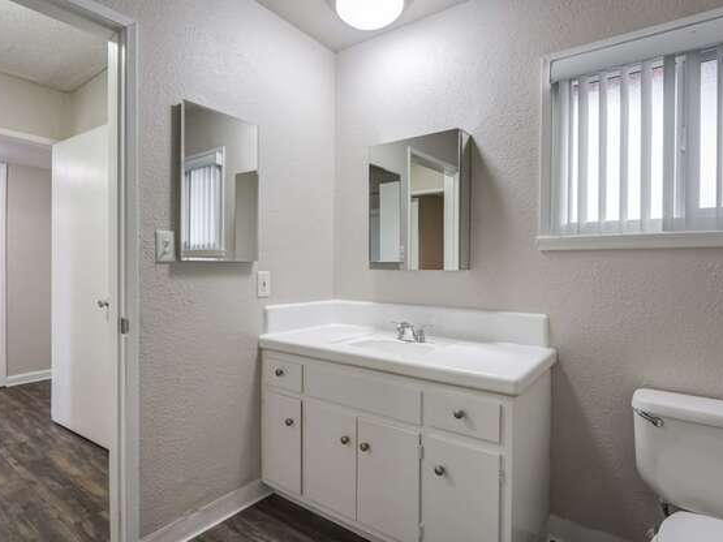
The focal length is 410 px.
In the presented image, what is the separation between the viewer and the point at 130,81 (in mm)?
1463

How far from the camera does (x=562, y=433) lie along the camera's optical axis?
1670 millimetres

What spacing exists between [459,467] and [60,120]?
11.7 ft

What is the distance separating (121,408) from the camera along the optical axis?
1471 mm

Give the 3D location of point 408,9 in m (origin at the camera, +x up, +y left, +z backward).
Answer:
(1.23, -0.22, -1.95)

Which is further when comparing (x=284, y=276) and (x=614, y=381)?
(x=284, y=276)

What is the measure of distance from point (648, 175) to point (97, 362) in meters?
2.94

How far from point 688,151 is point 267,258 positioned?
1.72 meters

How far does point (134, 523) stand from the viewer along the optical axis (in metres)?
1.49

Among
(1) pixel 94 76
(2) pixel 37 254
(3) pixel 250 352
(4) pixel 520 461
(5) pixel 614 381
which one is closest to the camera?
(4) pixel 520 461

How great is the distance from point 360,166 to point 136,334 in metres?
1.41

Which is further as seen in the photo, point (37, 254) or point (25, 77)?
point (37, 254)

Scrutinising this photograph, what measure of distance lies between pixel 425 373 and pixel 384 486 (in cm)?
49

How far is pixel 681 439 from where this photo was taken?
4.23 feet

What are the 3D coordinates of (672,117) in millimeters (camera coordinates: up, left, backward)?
(536, -1089, -1474)

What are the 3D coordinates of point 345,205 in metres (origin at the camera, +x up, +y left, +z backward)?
(0.37, 0.09, -2.34)

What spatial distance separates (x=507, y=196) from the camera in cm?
180

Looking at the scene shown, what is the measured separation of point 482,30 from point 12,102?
10.2 feet

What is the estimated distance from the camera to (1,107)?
2.72 meters

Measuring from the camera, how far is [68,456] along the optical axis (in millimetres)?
2354

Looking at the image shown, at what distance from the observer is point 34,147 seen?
9.98ft

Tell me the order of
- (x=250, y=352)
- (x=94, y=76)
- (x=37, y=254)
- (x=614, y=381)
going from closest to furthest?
(x=614, y=381) → (x=250, y=352) → (x=94, y=76) → (x=37, y=254)

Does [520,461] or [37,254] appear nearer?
[520,461]
